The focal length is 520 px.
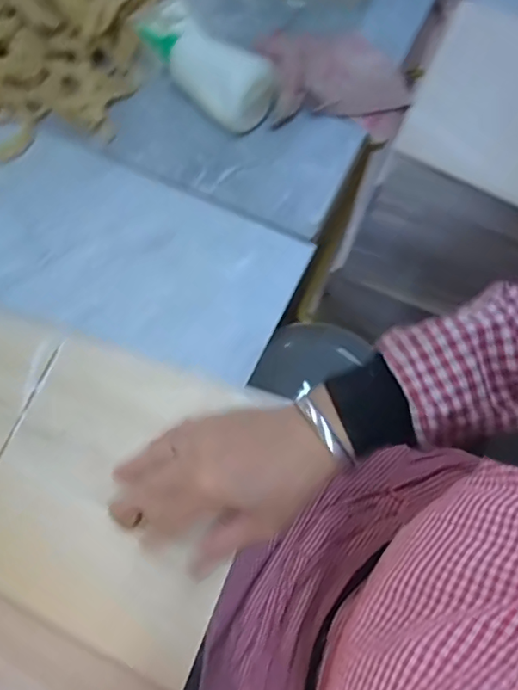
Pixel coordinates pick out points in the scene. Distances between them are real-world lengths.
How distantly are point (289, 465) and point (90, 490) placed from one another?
0.560ft

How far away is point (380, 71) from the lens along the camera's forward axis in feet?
1.682

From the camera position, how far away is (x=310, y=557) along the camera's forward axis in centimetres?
51.2

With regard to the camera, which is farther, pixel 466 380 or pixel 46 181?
pixel 46 181

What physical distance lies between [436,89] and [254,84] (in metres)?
0.169

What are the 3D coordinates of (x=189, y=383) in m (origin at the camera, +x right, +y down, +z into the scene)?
(-0.058, 0.032, 0.434)

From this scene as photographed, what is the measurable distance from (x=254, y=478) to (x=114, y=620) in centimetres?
16.5

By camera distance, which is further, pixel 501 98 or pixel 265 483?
pixel 501 98

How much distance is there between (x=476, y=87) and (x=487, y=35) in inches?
2.37

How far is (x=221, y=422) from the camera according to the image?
336 mm

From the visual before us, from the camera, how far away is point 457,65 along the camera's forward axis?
1.595 ft

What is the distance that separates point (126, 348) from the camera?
45.7 cm

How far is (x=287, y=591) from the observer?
51.3 centimetres

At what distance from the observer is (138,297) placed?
0.474 m

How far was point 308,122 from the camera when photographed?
0.513 metres

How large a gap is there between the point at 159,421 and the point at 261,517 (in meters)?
0.130

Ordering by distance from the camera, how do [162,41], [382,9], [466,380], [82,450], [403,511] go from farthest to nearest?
[382,9], [162,41], [403,511], [82,450], [466,380]

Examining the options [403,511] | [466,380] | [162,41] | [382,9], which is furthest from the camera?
[382,9]

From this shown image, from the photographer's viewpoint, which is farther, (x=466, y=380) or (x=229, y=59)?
(x=229, y=59)

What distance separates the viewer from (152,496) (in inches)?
14.89

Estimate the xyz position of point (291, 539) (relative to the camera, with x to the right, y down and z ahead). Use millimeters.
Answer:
(33, 197, 524)

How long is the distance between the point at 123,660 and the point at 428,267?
47.8 cm

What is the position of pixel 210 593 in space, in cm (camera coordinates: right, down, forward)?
(-3.6, 18.5, 38.6)
